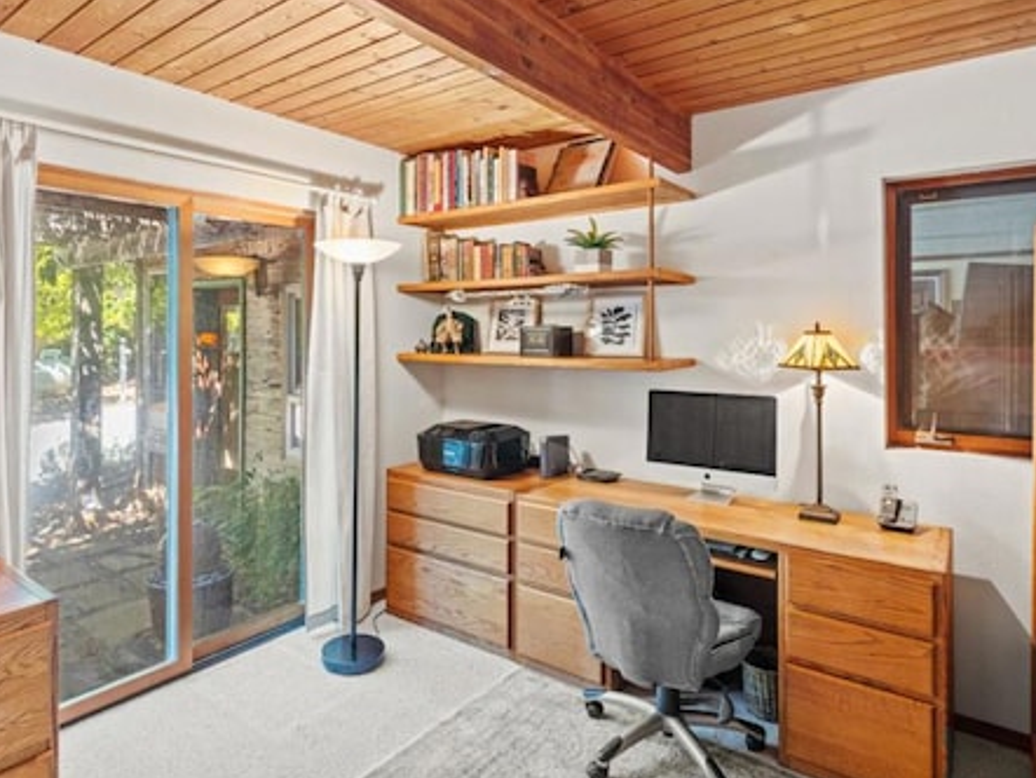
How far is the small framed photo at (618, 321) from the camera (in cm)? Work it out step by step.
Edge pixels: (615, 295), (615, 356)
Physical size ~ 28.5 cm
Size in pixels = 356 - 295 = 61 px
Focal length ~ 680 px
Distance = focal length * physical size / size in pixels = 680 * 28.5 / 61 = 317.7 cm
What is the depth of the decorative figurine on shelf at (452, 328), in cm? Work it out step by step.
Edge pixels: (430, 332), (479, 332)
Physical size ~ 26.4 cm
Size in pixels = 479 - 430 = 49 px
Distance = focal length * physical size / size in pixels = 680 * 26.4 / 49 = 366.4 cm
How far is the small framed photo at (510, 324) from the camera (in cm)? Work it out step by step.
Edge pixels: (516, 294), (515, 354)
Physical size ~ 31.2 cm
Size in pixels = sqrt((516 - 515)**2 + (354 - 294)**2) = 60 px
Distance = focal length * physical size / size in pixels = 680 * 31.2 / 60 = 353.6 cm
